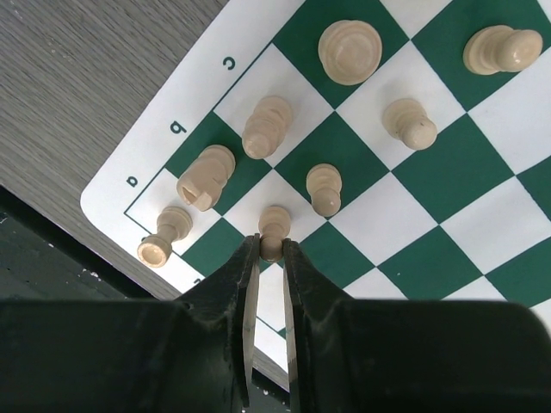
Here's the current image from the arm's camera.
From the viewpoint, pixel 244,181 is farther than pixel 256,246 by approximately 2.6 cm.
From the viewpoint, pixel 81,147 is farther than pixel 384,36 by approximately 3.6 cm.
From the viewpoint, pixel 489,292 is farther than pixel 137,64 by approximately 3.2 cm.
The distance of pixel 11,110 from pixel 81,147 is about 3.4 cm.
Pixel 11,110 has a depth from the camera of 15.5 cm.
